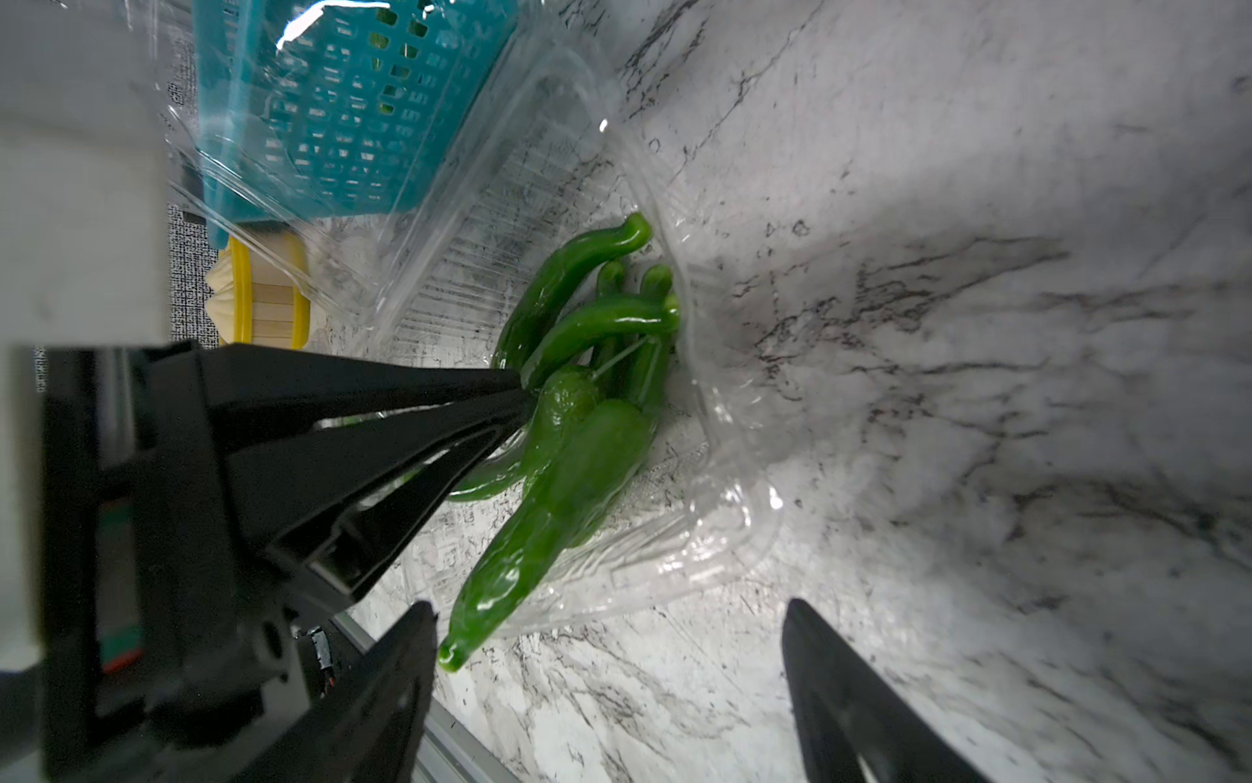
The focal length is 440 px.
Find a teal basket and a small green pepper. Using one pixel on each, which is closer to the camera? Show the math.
Teal basket: at (336, 88), depth ≈ 19.6 cm
Small green pepper: at (602, 246), depth ≈ 16.8 cm
Depths: 16.8 < 19.6
Closer: small green pepper
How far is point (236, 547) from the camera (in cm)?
9.5
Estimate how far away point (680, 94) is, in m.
0.158
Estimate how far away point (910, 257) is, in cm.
11.1
